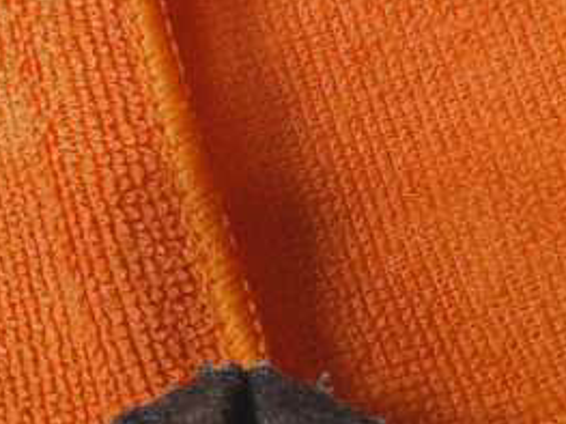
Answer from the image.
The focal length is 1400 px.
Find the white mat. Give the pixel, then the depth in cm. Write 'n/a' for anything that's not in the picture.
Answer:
n/a
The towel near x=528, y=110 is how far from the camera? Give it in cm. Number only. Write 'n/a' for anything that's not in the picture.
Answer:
18.6
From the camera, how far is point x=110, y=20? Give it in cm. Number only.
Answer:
18.4
